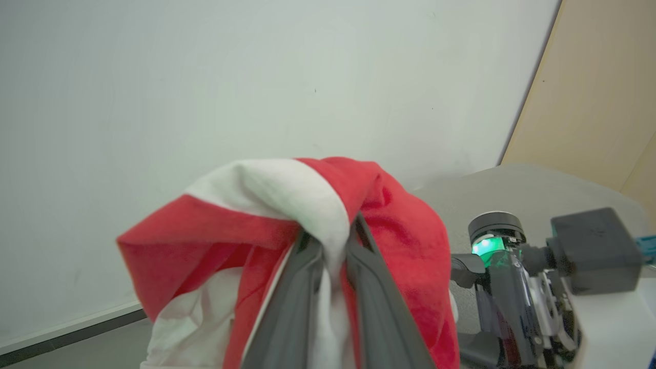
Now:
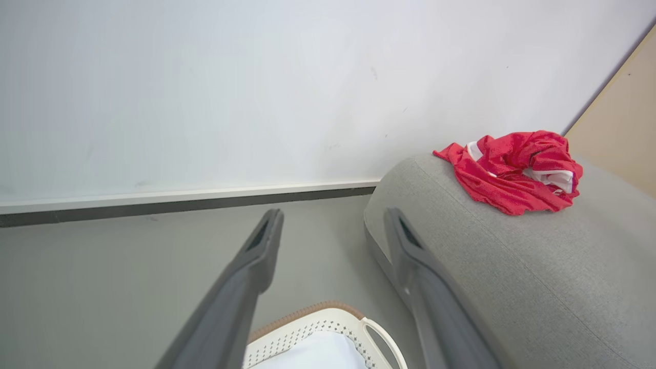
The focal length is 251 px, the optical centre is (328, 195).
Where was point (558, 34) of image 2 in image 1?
[464, 78]
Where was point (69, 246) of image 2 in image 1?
out of view
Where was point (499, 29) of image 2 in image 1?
[412, 90]
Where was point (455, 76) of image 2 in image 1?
[388, 132]
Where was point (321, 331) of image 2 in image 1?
out of view
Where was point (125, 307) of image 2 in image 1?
out of view
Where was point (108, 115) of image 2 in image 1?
[91, 244]
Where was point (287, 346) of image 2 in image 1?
out of view
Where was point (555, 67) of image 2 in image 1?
[473, 101]
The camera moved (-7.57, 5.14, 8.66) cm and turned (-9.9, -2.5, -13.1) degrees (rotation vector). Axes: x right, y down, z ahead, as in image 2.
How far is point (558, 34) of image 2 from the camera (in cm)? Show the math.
Same point in image 1: (464, 78)
Lens distortion: too large to triangulate
Depth by eye: about 81.3 cm
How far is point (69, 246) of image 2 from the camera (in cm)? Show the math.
Same point in image 1: out of view, so can't triangulate
Depth by eye: about 51.7 cm
